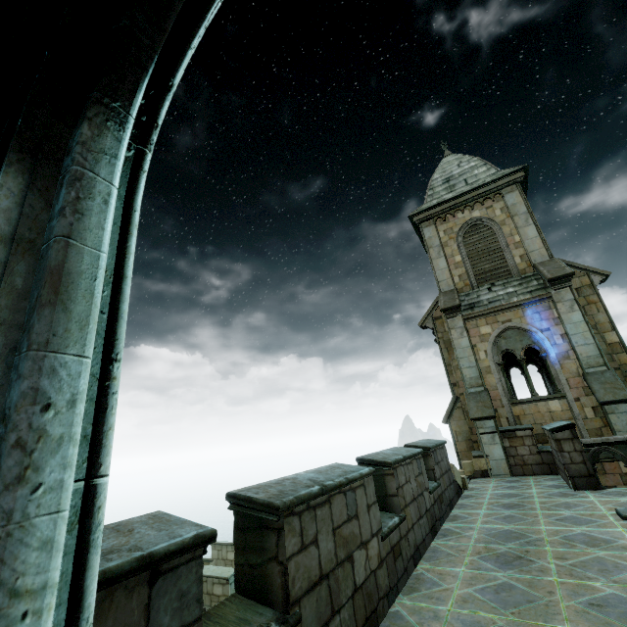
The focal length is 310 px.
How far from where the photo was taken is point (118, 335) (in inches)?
43.0

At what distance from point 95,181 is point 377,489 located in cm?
600

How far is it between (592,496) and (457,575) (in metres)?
5.91

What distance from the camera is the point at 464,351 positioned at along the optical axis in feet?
46.2

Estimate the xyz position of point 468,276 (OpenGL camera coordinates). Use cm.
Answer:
(770, 182, -1555)

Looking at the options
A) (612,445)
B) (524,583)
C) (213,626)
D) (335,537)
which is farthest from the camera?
(612,445)

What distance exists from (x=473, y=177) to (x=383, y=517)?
1816 centimetres

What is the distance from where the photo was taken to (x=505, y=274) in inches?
585

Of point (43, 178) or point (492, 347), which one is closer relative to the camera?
point (43, 178)

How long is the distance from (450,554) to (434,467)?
2.58 meters

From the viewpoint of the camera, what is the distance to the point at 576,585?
13.3ft

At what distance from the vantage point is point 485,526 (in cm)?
670

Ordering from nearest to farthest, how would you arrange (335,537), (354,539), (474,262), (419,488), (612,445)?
(335,537) < (354,539) < (419,488) < (612,445) < (474,262)

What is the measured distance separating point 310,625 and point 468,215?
58.4ft

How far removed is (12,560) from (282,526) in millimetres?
2630

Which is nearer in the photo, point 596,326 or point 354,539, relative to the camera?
point 354,539

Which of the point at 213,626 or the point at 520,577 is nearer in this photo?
the point at 213,626

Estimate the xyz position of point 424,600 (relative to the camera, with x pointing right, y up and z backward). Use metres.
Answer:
(1.47, -3.80, -4.16)

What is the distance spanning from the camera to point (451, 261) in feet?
53.5

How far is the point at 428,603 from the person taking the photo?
4055 mm

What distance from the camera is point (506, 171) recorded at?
15.8 m

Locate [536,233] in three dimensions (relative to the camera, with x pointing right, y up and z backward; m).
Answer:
(10.34, 3.70, -14.54)

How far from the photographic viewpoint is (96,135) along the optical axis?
1130 mm
